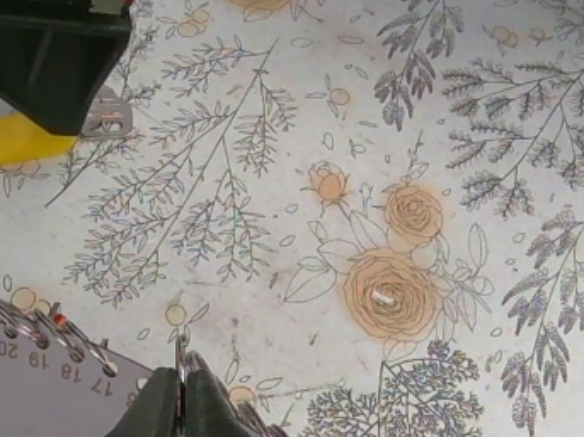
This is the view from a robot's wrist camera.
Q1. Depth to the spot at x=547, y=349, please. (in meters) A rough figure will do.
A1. 0.28 meters

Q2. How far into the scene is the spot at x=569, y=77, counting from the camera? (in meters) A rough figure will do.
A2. 0.36 meters

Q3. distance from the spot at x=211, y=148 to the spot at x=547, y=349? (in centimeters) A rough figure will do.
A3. 16 centimeters

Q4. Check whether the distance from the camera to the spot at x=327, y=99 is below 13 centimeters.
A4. no

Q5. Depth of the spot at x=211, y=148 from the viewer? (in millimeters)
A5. 288 millimeters

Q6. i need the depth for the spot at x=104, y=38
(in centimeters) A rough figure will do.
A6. 21 centimeters

